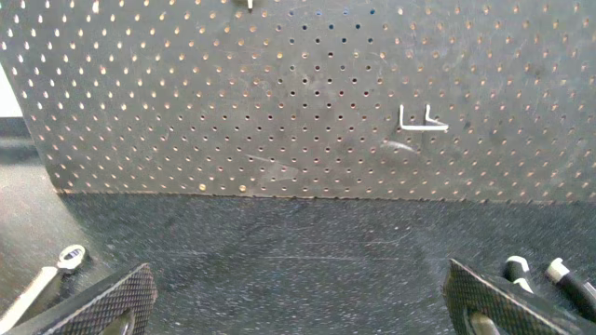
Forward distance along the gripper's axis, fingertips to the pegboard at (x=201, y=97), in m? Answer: approximately 0.26 m
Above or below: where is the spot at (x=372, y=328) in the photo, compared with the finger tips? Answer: below
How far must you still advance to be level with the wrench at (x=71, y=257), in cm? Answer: approximately 14 cm
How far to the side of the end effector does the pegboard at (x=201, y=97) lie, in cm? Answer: 12 cm to the left
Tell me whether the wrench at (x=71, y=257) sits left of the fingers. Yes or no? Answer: yes
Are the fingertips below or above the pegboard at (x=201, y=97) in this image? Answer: below
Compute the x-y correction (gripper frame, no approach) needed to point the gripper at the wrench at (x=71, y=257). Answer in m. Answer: 0.23 m to the left / 0.14 m down
